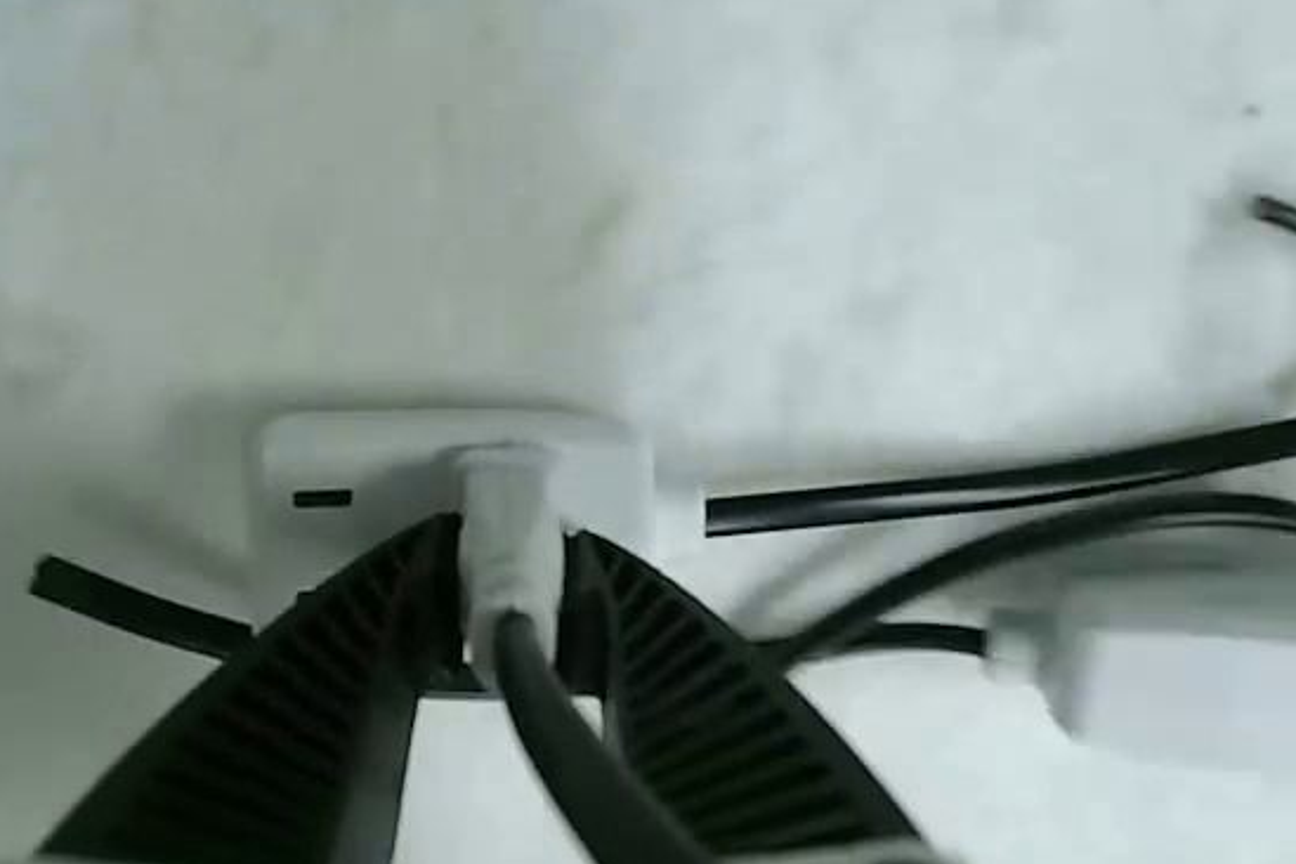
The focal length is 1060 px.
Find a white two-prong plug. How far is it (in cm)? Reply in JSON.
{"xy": [506, 534], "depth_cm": 13.1}
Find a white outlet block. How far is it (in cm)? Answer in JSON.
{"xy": [355, 463], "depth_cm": 15.3}
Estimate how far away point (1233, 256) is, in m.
0.154
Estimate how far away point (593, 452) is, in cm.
15.2
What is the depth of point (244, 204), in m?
0.153
